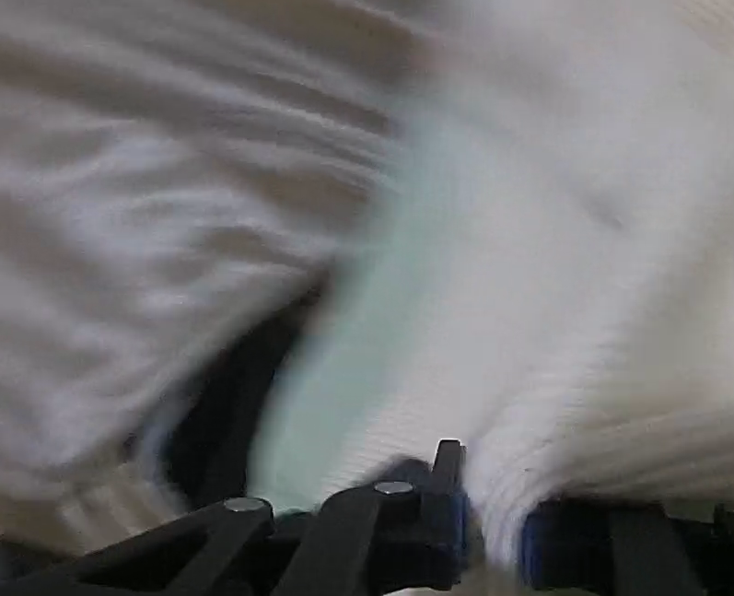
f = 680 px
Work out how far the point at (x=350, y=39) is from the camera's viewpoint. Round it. 115cm from the camera.
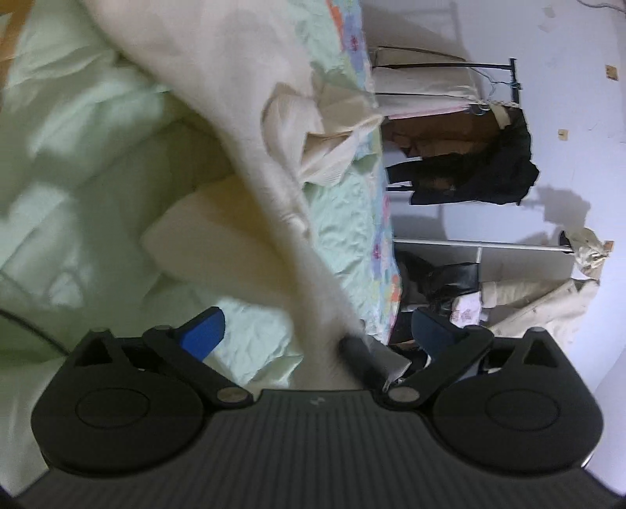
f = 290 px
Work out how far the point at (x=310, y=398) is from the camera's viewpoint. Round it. 6cm from the camera.
